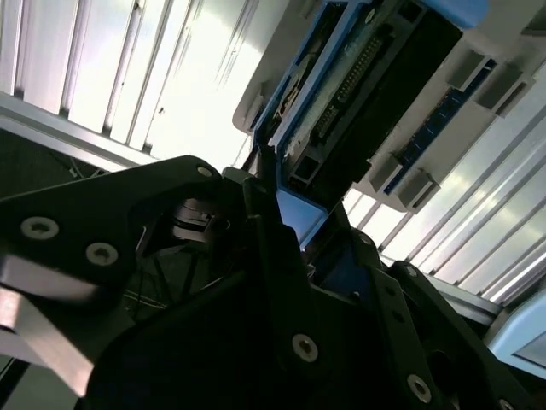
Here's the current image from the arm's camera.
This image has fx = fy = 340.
Am I right that pixel (169, 273) is closer to the camera than pixel (244, 29), or not? Yes or no? Answer: no
